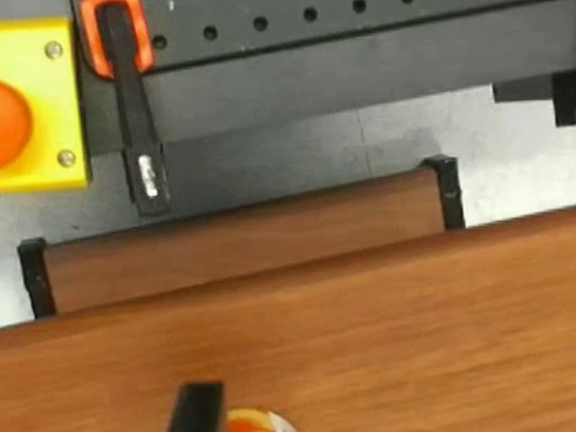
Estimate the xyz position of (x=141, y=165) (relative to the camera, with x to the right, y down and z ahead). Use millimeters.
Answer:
(-68, -23, 479)

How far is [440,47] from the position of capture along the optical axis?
0.54 m

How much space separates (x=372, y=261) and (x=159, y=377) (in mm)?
121

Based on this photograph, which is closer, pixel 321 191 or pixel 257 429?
pixel 257 429

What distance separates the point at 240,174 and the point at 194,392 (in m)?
1.08

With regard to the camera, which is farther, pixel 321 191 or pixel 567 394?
pixel 321 191

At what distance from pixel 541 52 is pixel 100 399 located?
293mm

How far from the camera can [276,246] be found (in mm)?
1112

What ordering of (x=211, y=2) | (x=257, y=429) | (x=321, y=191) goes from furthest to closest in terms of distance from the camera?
(x=321, y=191) → (x=211, y=2) → (x=257, y=429)

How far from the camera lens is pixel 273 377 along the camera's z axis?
1.648ft

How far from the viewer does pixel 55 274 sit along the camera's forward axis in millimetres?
1055

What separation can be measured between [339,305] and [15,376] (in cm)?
16.1

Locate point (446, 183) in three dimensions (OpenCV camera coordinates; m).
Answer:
(0.188, -0.038, 1.196)

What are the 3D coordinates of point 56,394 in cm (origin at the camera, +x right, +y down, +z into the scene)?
(-11.2, 8.7, 48.9)

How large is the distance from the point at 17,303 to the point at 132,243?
0.19 meters

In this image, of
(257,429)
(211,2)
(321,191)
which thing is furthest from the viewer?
(321,191)

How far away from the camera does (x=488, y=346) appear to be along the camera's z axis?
51.7 centimetres

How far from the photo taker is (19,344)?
1.591 feet

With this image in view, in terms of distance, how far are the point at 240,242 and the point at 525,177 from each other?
1.285 feet

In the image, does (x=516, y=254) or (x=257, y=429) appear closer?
(x=257, y=429)

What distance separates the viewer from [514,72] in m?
0.54

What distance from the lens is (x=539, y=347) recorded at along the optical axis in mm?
521

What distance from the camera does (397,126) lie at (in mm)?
1242
